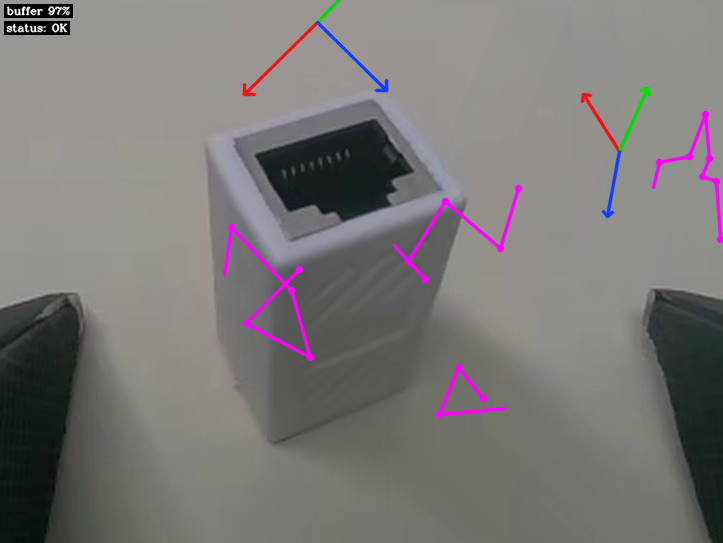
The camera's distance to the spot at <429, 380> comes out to 10.1 centimeters.
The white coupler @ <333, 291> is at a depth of 7.9 centimeters.
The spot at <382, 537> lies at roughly 9.1 centimeters from the camera.
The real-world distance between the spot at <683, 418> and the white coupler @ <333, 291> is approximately 4.0 centimeters.
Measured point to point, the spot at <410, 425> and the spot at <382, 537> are 1.3 centimeters apart.
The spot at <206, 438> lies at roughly 9.5 centimeters from the camera.
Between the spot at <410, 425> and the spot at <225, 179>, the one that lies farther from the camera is the spot at <410, 425>.
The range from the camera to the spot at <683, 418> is 9.0 centimeters.
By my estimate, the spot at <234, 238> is 8.0 centimeters from the camera.
